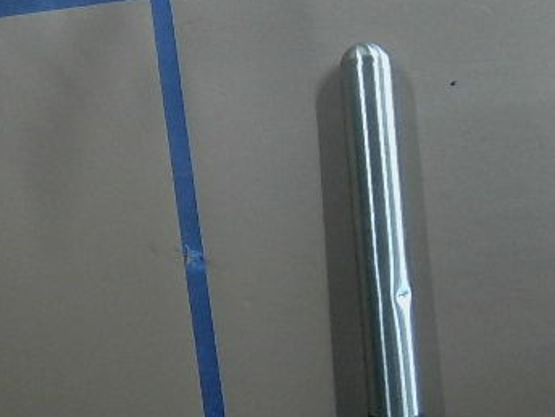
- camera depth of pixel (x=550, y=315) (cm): 37.9
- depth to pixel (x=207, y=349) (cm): 36.7
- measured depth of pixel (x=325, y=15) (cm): 36.5
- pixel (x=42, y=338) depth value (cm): 36.0
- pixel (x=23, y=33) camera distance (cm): 35.4
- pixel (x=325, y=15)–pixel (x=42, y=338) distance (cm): 20.9
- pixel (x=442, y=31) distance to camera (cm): 37.0
